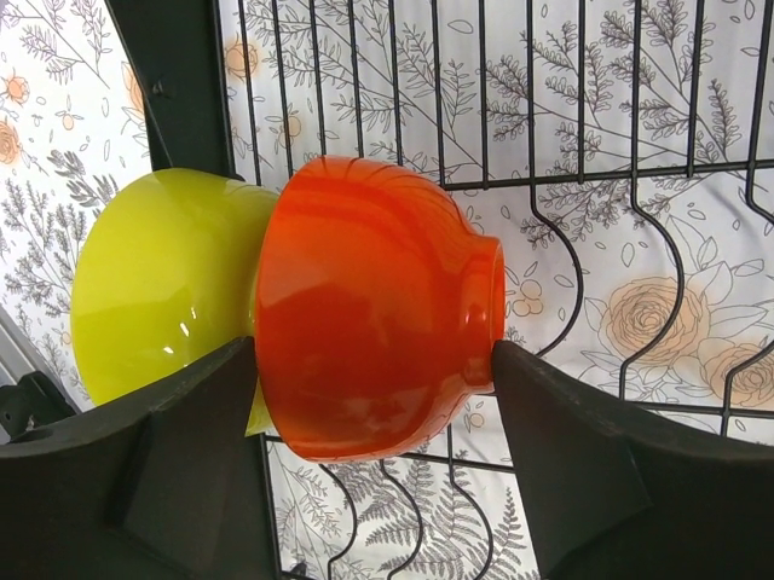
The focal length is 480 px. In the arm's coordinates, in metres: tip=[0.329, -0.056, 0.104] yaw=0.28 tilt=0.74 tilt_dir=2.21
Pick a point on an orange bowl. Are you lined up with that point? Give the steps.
Orange bowl: at (380, 289)
Spot straight below the gripper: (373, 351)
Gap right in the picture ≈ 0.008 m
Gap up in the picture ≈ 0.023 m
Picture right, in the arm's axes = (cos(yaw), sin(yaw)) = (cos(0.28), sin(0.28)) = (0.961, 0.276)
Picture up, in the arm's axes = (-sin(yaw), cos(yaw)) = (-0.276, 0.961)
Move = gap right × picture right + gap up × picture up = 0.008 × (0.961, 0.276) + 0.023 × (-0.276, 0.961) = (0.001, 0.024) m
Target = tip + move = (0.329, -0.056) + (0.001, 0.024) = (0.330, -0.032) m
Length of the move = √(0.001² + 0.024²) = 0.024 m
Lined up (within 0.02 m)? 0.024 ≥ 0.02, so no
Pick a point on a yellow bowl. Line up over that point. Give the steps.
Yellow bowl: at (167, 262)
Spot straight below the gripper: (373, 351)
Gap right in the picture ≈ -0.060 m
Gap up in the picture ≈ 0.028 m
Picture right, in the arm's axes = (cos(yaw), sin(yaw)) = (cos(0.28), sin(0.28)) = (0.961, 0.276)
Picture up, in the arm's axes = (-sin(yaw), cos(yaw)) = (-0.276, 0.961)
Move = gap right × picture right + gap up × picture up = -0.060 × (0.961, 0.276) + 0.028 × (-0.276, 0.961) = (-0.065, 0.010) m
Target = tip + move = (0.329, -0.056) + (-0.065, 0.010) = (0.264, -0.046) m
Length of the move = √((-0.065)² + 0.010²) = 0.066 m
Lined up before the move (within 0.02 m)? 0.066 ≥ 0.02, so no
